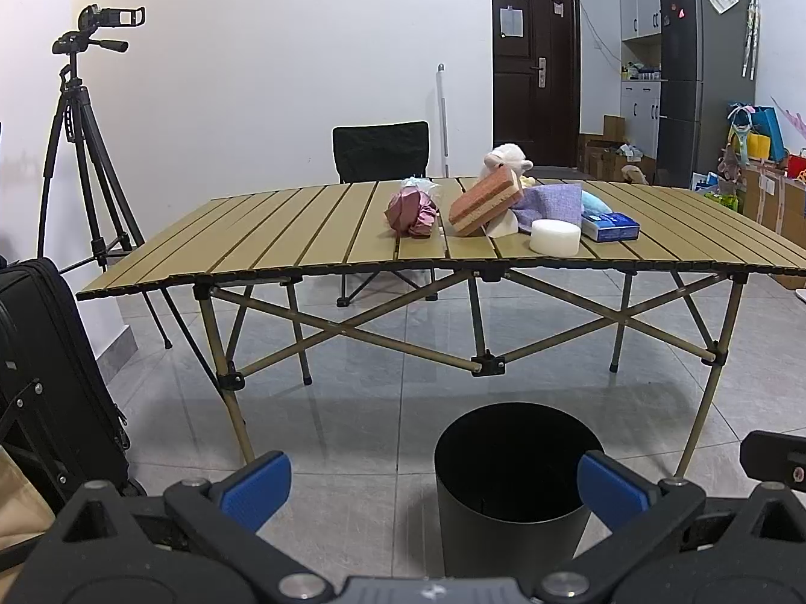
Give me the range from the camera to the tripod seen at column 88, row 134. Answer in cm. 68 cm.
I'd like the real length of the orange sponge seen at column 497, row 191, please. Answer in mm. 104 mm.
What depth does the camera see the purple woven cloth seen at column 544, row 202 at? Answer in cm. 56 cm.
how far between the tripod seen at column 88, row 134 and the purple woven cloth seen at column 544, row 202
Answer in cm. 95 cm.
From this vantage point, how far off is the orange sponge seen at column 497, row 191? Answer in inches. 21 in.
